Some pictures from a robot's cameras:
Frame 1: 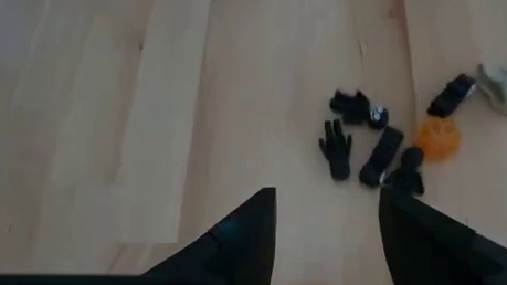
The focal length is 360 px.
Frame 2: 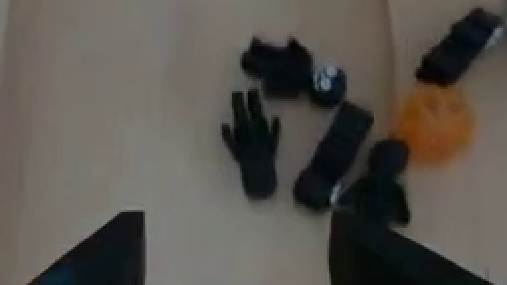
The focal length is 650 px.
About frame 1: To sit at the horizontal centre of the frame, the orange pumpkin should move left.
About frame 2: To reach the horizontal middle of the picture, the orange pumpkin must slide left.
